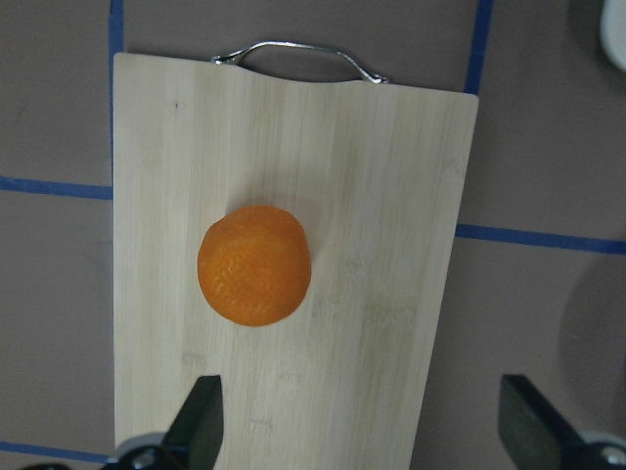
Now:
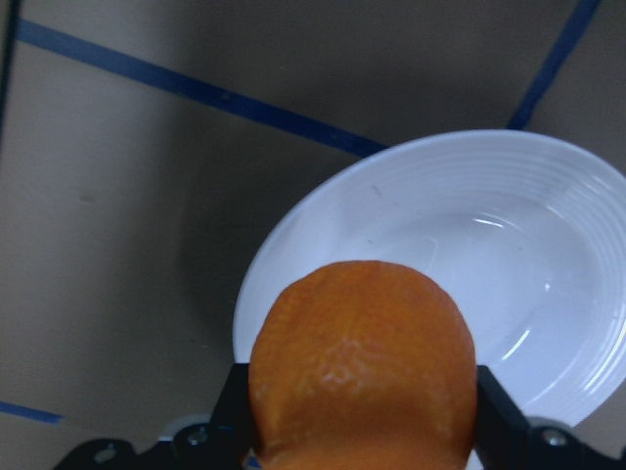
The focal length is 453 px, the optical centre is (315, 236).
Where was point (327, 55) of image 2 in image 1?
out of view
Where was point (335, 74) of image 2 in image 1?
out of view
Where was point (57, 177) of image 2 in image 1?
[528, 325]
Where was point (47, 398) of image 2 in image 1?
out of view
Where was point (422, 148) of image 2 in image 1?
out of view
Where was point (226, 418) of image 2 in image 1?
on the gripper
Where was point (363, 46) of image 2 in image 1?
out of view
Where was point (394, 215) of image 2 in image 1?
out of view
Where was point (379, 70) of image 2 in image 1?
out of view
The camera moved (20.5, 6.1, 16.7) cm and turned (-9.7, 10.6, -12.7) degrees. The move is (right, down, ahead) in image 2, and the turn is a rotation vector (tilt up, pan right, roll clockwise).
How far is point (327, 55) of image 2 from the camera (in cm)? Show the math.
Same point in image 1: out of view, so can't triangulate
Depth ≈ 19.4 cm
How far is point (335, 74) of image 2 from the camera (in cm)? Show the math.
Same point in image 1: out of view, so can't triangulate
Depth ≈ 19.7 cm
